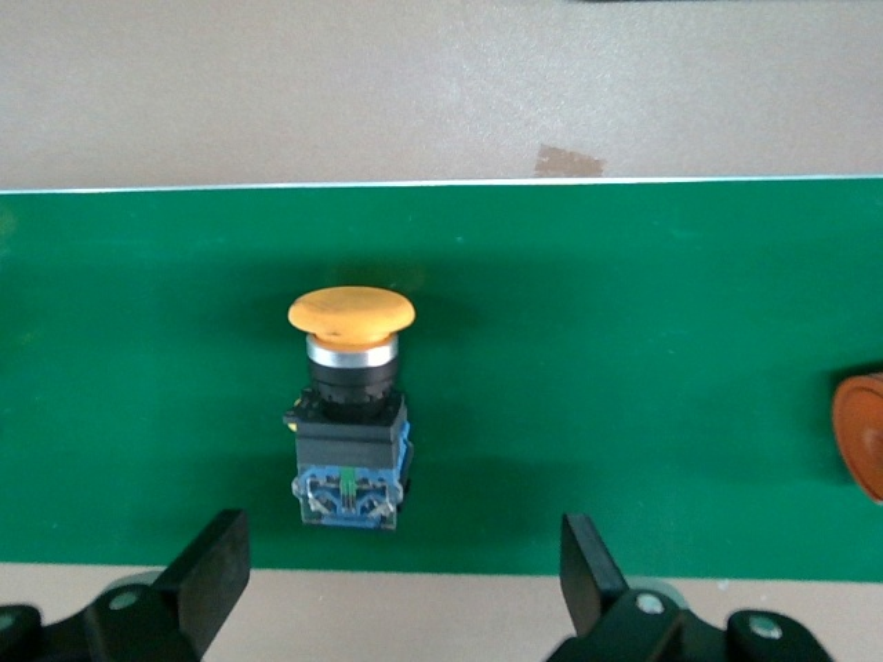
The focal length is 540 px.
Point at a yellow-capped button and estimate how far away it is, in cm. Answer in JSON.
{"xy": [348, 317], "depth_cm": 16.1}
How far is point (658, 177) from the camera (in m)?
0.232
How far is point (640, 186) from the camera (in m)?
0.169
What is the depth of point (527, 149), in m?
0.233
